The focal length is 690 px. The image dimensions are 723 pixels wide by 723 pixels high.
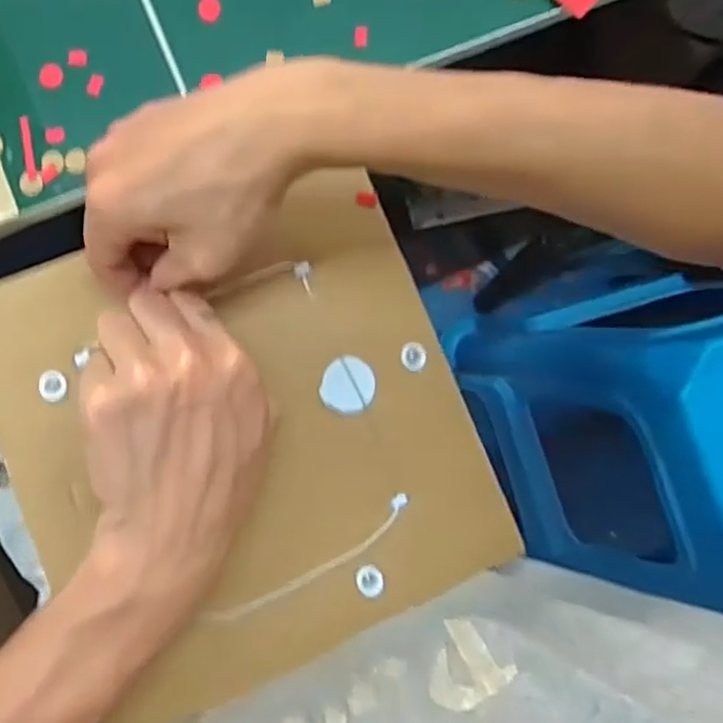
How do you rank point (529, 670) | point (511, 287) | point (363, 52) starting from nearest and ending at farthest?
point (529, 670) → point (363, 52) → point (511, 287)

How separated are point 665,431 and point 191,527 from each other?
0.618 metres

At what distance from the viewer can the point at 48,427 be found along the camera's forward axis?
306mm

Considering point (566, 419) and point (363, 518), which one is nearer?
point (363, 518)

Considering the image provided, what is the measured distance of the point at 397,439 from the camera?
364mm

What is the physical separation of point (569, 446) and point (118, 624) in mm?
1116

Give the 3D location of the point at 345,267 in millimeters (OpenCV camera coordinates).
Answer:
(-10, -50, 356)

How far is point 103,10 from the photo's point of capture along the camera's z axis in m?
0.381

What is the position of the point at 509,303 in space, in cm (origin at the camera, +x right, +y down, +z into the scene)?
(22.6, -10.3, 119.8)

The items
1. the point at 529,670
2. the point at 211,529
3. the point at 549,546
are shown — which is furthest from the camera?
the point at 549,546

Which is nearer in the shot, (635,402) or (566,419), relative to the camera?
(635,402)

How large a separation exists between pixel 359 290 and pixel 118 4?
0.237 m

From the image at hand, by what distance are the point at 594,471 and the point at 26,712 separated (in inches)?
43.41

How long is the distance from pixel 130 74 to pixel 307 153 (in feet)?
0.670

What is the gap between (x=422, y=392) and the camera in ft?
1.203

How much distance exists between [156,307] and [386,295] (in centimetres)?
12.3

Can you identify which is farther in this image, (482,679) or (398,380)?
(398,380)

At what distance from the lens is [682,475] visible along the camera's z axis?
771mm

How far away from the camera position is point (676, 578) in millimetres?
843

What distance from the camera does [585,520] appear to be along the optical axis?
51.14 inches

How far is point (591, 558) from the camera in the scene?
956 mm

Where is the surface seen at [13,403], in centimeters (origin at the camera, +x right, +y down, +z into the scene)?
(-16.3, 2.0, 30.1)

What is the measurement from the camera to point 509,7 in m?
0.442
